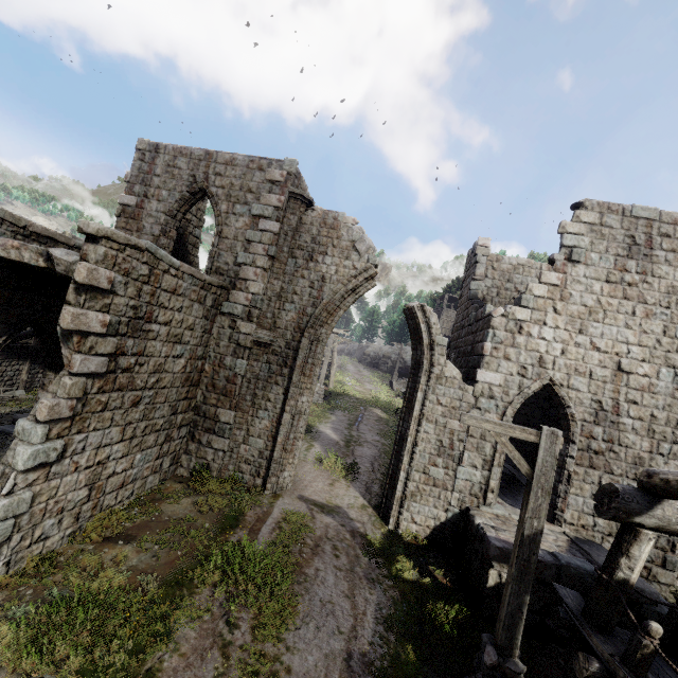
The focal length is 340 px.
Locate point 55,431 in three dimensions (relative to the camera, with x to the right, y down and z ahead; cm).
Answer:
(-529, 173, 633)

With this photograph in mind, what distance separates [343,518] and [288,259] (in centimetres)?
829

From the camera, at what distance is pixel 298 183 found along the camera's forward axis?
11797 mm

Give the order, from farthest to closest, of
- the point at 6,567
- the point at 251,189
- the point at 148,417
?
the point at 251,189, the point at 148,417, the point at 6,567

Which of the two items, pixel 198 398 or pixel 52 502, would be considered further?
pixel 198 398

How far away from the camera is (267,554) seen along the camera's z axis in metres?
7.76

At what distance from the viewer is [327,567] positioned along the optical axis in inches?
311

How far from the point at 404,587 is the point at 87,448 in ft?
24.7

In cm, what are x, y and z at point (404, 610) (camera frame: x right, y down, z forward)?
(138, 577, 720)

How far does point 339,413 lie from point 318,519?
1138cm

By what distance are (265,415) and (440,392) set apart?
558 centimetres

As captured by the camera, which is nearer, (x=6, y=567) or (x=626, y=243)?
(x=6, y=567)

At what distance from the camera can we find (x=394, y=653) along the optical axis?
606cm

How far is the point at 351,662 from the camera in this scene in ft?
18.9

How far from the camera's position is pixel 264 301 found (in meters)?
11.0

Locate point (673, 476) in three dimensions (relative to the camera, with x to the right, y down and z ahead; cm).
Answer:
(466, 191, 473)

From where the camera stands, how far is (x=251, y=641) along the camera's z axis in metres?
5.79

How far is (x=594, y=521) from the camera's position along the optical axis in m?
9.52

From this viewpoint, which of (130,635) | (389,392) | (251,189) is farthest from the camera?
(389,392)

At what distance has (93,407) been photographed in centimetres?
705

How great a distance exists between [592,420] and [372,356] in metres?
49.3

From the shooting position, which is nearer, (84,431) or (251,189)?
(84,431)

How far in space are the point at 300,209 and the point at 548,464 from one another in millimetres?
9948
